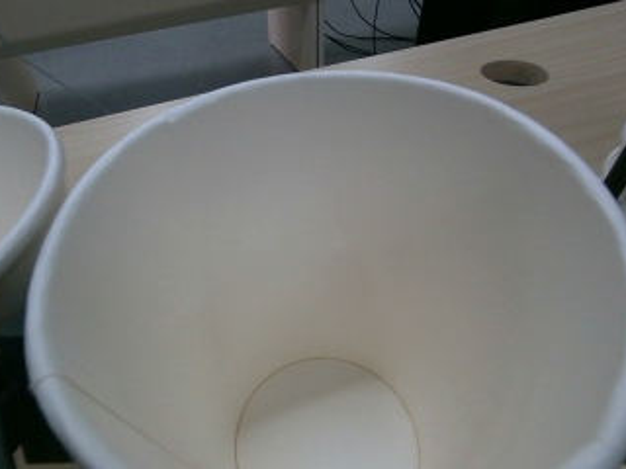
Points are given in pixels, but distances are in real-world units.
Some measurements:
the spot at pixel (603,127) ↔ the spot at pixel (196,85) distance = 1.8 meters
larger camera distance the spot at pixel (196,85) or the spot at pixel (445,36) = the spot at pixel (196,85)
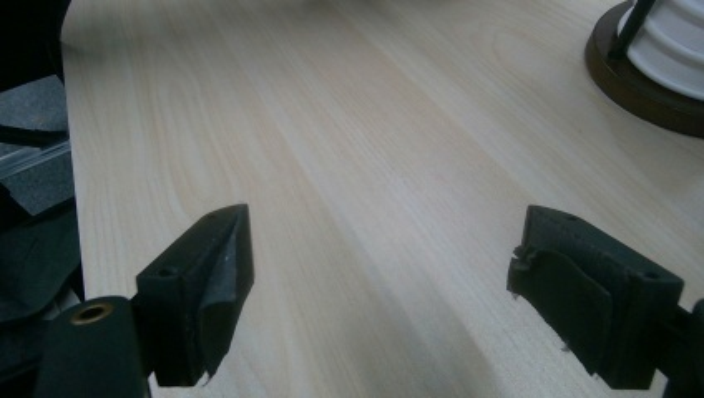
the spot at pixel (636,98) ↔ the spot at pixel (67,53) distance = 0.4 meters
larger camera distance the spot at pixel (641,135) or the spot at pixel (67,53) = the spot at pixel (67,53)
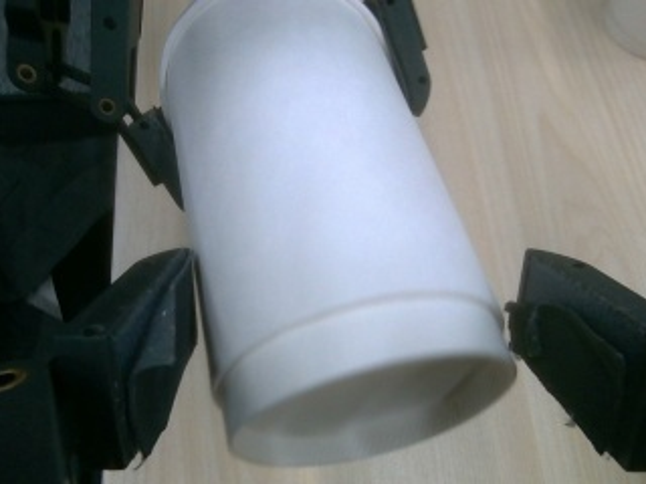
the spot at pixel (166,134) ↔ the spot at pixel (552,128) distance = 0.2 meters
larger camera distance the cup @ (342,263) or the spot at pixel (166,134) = the spot at pixel (166,134)
